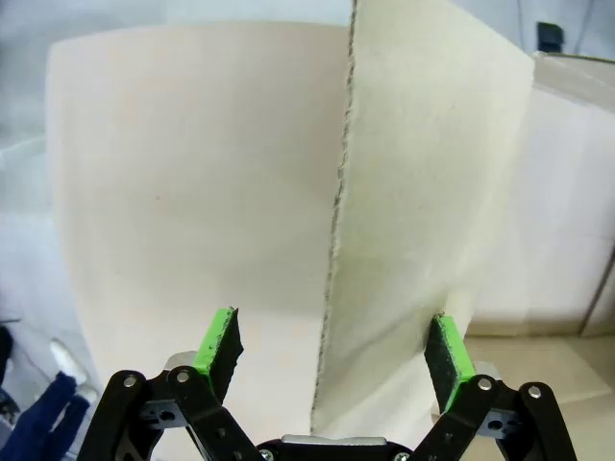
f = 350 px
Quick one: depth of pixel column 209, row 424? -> Approx. 7.9cm
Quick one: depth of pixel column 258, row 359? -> Approx. 34.7cm
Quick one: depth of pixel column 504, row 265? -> Approx. 28.2cm
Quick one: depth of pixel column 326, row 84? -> Approx. 23.7cm
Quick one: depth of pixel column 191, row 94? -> Approx. 24.4cm
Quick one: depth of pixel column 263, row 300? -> Approx. 31.5cm
